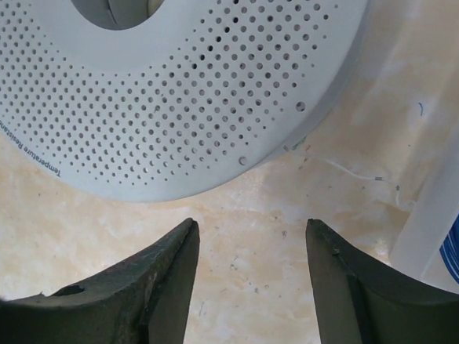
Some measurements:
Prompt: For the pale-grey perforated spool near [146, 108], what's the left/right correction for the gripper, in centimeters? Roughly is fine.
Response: 4 centimeters left

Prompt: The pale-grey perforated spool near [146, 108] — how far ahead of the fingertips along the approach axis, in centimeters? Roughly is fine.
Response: 3 centimeters

